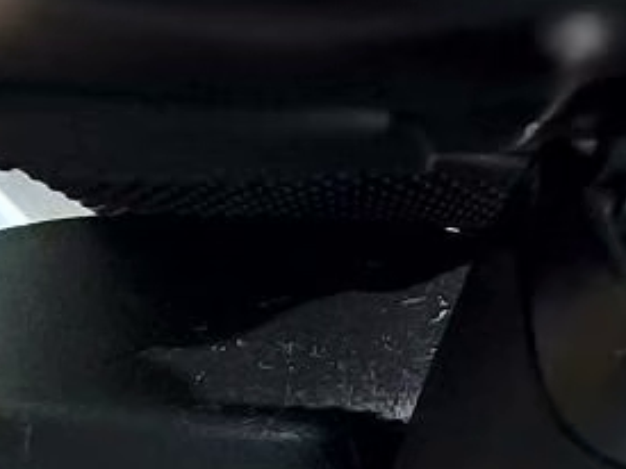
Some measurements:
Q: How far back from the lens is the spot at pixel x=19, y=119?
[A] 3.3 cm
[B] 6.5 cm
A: B
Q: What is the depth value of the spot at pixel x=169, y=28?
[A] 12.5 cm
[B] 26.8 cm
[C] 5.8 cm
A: C
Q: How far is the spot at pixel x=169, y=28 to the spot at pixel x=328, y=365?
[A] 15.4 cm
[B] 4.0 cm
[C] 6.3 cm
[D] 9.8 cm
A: B
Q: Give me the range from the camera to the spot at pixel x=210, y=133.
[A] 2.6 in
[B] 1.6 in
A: A
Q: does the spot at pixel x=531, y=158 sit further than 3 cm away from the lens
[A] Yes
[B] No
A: A
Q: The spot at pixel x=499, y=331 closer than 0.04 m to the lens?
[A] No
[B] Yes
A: A
